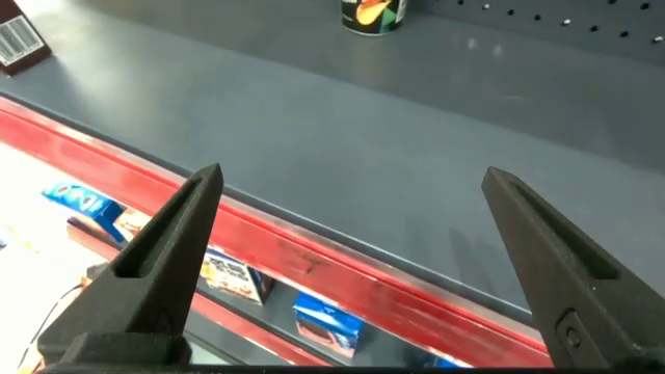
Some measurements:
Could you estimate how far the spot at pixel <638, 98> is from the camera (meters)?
The distance between the lens and the spot at pixel <638, 98> is 0.301 m.
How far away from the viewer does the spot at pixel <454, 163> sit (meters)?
From the lens, the spot at pixel <454, 163> is about 0.241 m away.
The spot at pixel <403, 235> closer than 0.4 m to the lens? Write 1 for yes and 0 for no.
1
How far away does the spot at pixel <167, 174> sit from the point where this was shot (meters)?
The range from the camera to the spot at pixel <167, 174> is 0.225 m.
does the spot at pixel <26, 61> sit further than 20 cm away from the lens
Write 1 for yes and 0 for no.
1
